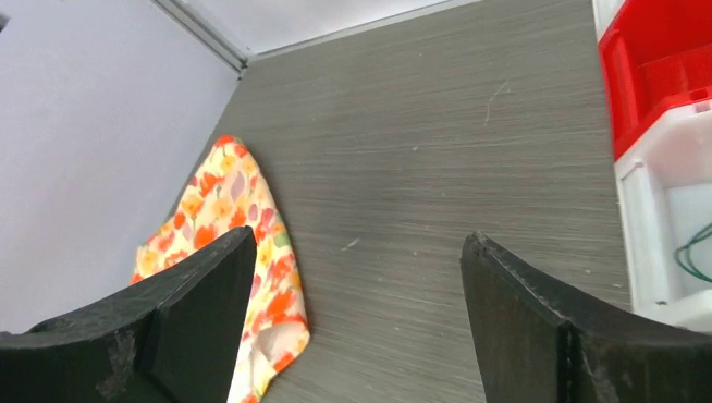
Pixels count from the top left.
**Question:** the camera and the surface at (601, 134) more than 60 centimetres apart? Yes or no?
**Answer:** No.

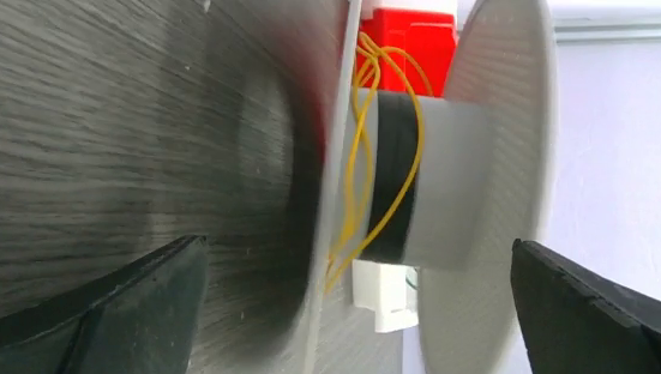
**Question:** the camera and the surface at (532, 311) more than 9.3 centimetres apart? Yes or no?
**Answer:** Yes.

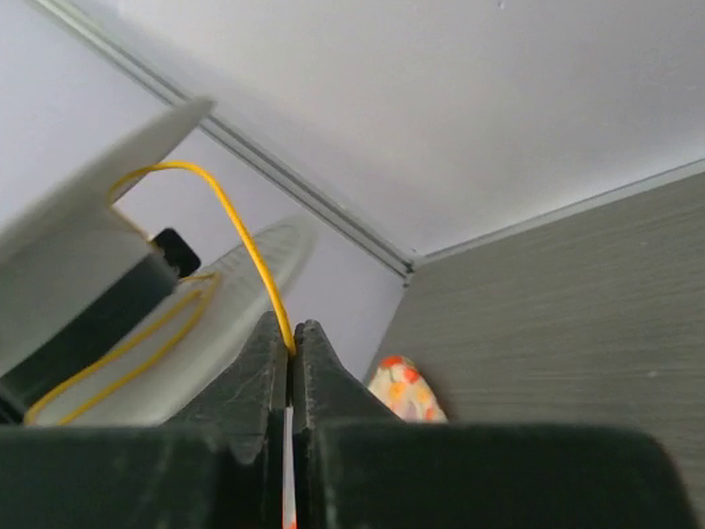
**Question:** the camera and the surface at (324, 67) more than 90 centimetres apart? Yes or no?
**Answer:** No.

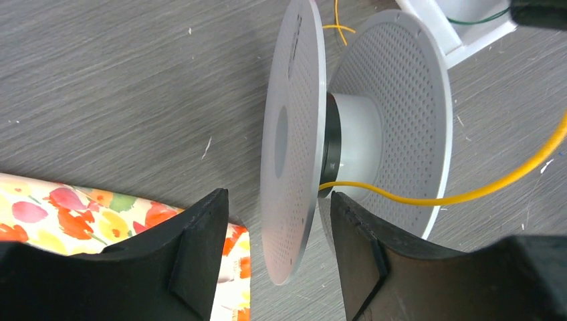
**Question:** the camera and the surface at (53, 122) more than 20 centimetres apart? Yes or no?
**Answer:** Yes.

